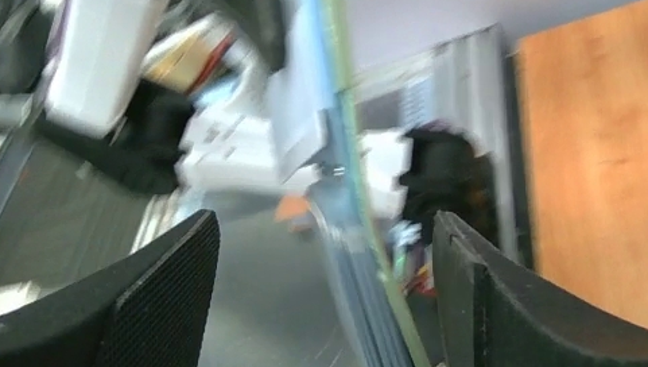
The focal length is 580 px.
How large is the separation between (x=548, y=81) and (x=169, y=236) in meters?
0.615

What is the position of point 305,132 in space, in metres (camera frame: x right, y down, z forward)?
(-0.005, -0.014, 0.157)

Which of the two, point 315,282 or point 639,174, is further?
point 315,282

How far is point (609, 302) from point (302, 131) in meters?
0.428

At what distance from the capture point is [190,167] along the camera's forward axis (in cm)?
49.9

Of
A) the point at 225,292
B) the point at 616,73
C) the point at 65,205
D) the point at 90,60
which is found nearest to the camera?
the point at 90,60

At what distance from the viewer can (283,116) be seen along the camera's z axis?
0.177 m

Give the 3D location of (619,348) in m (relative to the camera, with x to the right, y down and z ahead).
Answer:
(0.032, 0.018, 0.063)

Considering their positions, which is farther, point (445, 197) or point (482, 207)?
point (482, 207)

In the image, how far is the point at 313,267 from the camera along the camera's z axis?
2.273 feet

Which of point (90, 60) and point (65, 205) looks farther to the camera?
point (65, 205)

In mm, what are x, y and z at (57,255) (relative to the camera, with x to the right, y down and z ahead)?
(-1209, 324, 2705)

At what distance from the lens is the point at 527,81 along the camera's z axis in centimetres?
66.6

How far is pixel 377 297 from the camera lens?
136 mm

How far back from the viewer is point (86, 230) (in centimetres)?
267.1

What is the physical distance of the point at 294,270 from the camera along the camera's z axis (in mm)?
708

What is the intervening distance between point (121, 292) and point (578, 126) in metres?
0.593

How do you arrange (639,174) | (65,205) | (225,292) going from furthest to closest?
(65,205) > (225,292) > (639,174)

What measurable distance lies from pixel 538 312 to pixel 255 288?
666mm

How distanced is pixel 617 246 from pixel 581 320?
0.488m

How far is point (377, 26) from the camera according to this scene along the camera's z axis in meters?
0.776

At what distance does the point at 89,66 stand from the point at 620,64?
52.8 centimetres

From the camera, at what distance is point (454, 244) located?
117mm
